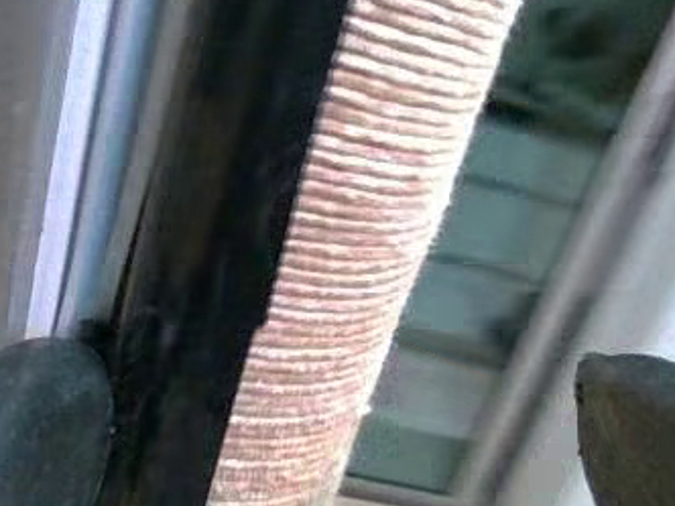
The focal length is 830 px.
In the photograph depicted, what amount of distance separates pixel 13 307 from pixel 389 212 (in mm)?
44

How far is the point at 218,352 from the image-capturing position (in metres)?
0.087

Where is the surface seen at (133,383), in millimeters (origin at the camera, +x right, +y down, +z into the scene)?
(-22, 14, 89)

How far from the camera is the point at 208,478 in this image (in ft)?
0.306

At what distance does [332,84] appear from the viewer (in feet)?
0.256

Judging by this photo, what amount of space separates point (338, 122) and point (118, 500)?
0.164 feet

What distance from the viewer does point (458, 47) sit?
3.19 inches

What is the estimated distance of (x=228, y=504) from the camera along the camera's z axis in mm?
96

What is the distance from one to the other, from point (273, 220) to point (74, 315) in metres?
0.027

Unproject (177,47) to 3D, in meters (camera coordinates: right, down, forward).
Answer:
(-0.015, -0.019, 0.079)

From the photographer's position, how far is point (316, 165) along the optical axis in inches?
3.20

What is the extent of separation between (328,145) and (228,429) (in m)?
0.034

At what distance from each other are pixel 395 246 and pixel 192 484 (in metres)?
0.035

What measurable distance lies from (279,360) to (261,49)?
3.3cm

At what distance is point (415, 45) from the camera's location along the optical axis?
7.9 cm

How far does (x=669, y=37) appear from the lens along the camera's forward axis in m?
1.113

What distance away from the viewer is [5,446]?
0.226 feet

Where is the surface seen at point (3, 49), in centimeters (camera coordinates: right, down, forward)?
(-3.5, -2.1, 8.4)
